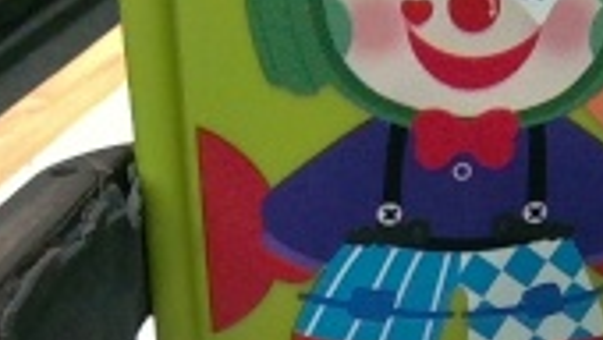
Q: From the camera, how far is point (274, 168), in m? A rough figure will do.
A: Roughly 0.09 metres from the viewpoint.
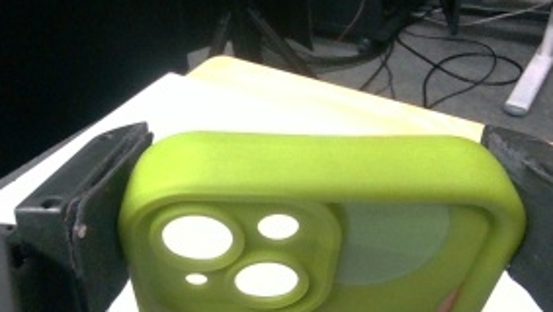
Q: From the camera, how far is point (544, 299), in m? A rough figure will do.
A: Roughly 0.08 metres from the viewpoint.
